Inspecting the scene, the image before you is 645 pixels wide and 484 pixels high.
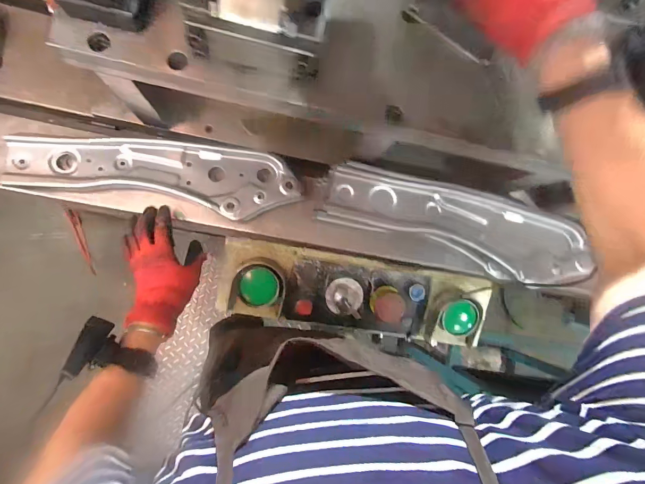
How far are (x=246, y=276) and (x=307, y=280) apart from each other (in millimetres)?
116

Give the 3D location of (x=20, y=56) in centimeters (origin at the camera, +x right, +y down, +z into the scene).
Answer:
(-48.4, -29.7, 56.7)

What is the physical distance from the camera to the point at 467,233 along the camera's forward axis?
575 millimetres

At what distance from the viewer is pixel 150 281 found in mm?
485

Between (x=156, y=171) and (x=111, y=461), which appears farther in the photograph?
(x=156, y=171)

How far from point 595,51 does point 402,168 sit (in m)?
0.34

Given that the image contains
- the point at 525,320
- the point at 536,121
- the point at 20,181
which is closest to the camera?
the point at 536,121

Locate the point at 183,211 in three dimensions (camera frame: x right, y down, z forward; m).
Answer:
(-0.228, -0.049, 0.580)

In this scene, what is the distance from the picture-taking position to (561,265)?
563 millimetres

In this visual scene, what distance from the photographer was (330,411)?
279mm

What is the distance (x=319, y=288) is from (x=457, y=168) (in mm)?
313

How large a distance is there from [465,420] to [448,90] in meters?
0.35

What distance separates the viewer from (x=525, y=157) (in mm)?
433

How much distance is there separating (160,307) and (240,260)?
0.17 metres

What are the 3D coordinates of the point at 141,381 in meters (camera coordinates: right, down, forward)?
(-0.384, 0.295, 0.748)

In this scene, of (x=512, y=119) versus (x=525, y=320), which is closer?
(x=512, y=119)

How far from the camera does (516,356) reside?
1.76m

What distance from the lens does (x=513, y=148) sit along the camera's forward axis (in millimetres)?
437

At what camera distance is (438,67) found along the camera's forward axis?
15.84 inches

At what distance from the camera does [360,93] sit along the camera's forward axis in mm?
428

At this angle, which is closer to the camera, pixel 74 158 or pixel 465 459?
pixel 465 459

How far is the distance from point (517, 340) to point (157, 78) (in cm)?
192.5

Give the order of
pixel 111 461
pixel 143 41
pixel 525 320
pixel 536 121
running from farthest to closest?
pixel 525 320 > pixel 536 121 > pixel 143 41 > pixel 111 461
